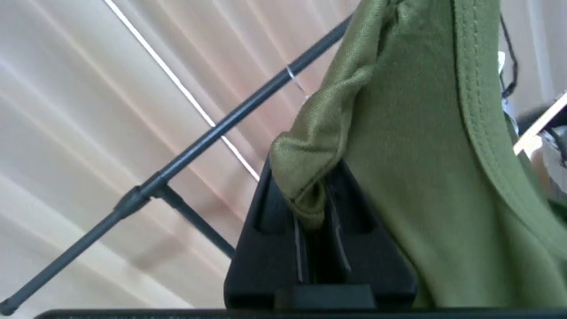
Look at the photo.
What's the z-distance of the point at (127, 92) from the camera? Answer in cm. 57.2cm
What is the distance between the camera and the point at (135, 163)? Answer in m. 0.623m
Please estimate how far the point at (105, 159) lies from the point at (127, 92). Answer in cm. 14.4cm
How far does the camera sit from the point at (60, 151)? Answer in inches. 22.0in
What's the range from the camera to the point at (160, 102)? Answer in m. 0.602m
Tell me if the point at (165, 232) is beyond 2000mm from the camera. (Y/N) N
